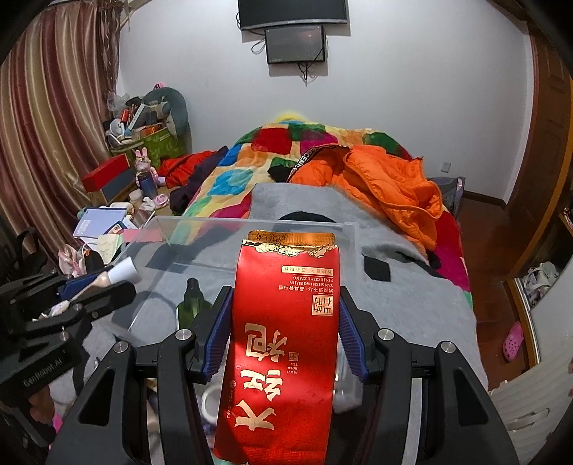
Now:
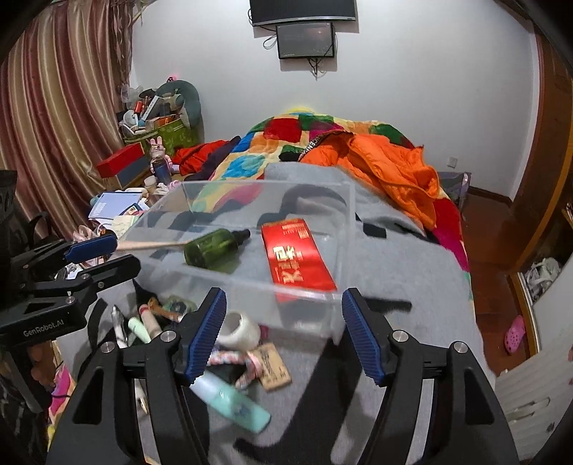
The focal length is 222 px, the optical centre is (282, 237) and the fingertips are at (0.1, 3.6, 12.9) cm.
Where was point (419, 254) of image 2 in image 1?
[424, 295]
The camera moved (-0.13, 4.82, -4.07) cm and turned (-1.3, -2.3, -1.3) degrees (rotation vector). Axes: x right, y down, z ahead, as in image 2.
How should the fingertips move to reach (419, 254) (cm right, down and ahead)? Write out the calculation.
In image 1: (424, 295)
Lens distortion: too large to triangulate
Estimated depth ~ 25.1 cm
Right of the camera ~ 18.1 cm
Down from the camera ~ 2.3 cm
From the fingertips = (right, down, depth) - fingertips = (18.1, 2.3, 25.1) - (0.1, 3.6, 12.9) = (18.0, -1.3, 12.2) cm
If I closed now, would that point be between the fingertips? no
